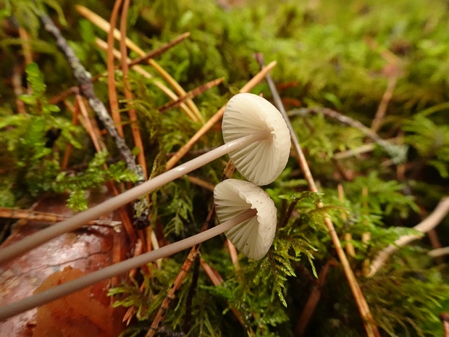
Question: How far does the brown twig near column 90, row 92 lie from the point of view of this shot?
Answer: Approximately 7.2 centimeters.

Question: Need depth of the white mushroom cap near column 259, row 151 from the camera.
Answer: Approximately 6.5 centimeters.

Question: Compute the depth of the point at column 211, row 64 in camera coordinates.
Answer: Approximately 8.7 centimeters.

Question: Please give distance of the brown twig near column 90, row 92 from the white mushroom cap near column 259, row 151.
Answer: Approximately 3.1 centimeters.

Question: Please estimate how far the point at column 180, row 211 lies from the point at column 58, row 196.
Answer: Approximately 1.9 centimeters.

Question: Measure the point at column 62, row 248 to the point at column 211, row 64, straight line.
Answer: Approximately 4.7 centimeters.

